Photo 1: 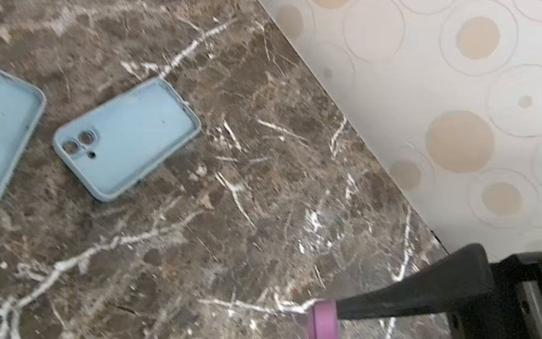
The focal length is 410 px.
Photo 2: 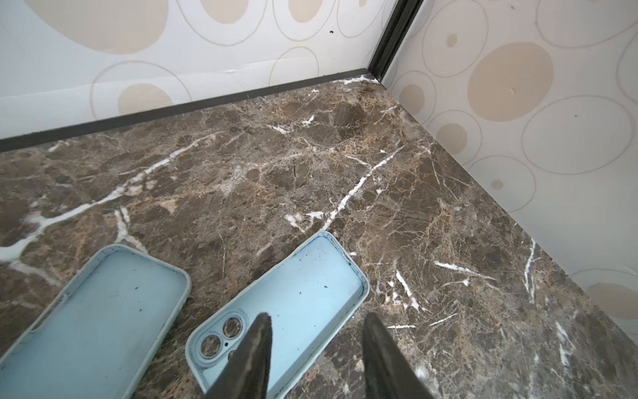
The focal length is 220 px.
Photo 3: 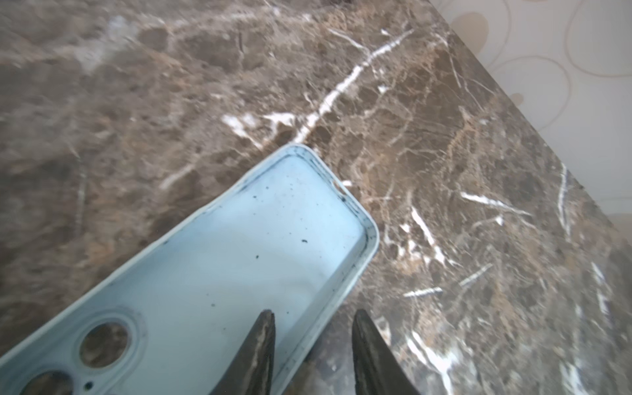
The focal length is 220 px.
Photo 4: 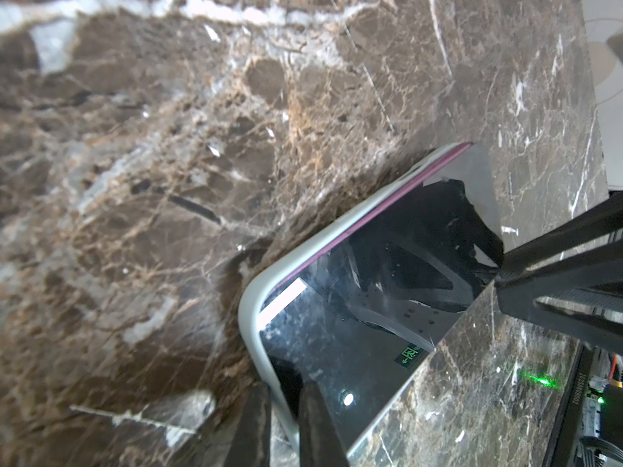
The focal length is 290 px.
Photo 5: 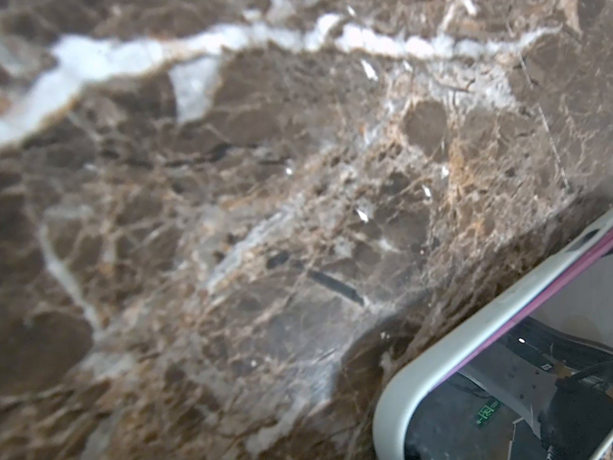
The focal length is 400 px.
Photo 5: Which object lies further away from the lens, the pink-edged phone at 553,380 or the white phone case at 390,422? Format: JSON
{"value": "pink-edged phone"}
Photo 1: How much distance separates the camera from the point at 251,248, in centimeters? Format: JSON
{"value_cm": 45.0}
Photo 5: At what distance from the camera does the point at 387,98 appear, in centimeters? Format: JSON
{"value_cm": 10.4}
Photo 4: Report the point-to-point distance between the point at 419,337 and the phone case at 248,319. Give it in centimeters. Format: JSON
{"value_cm": 8.6}
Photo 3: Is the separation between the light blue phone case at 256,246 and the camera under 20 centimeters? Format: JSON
{"value": true}
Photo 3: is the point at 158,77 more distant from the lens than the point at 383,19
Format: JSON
{"value": false}
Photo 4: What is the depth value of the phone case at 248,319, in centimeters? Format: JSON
{"value_cm": 8.4}
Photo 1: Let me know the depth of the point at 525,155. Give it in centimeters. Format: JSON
{"value_cm": 62.8}
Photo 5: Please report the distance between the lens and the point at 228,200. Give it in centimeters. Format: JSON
{"value_cm": 8.8}
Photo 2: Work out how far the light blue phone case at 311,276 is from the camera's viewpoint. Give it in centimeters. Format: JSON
{"value_cm": 21.3}
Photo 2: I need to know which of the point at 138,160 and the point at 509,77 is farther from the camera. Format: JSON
{"value": "point at 509,77"}
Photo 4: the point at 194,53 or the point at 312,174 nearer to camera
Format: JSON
{"value": "point at 194,53"}
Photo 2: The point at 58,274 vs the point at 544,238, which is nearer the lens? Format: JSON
{"value": "point at 58,274"}
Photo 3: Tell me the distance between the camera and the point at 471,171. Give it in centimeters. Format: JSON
{"value_cm": 19.0}
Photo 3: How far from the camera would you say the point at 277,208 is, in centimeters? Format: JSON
{"value_cm": 11.8}
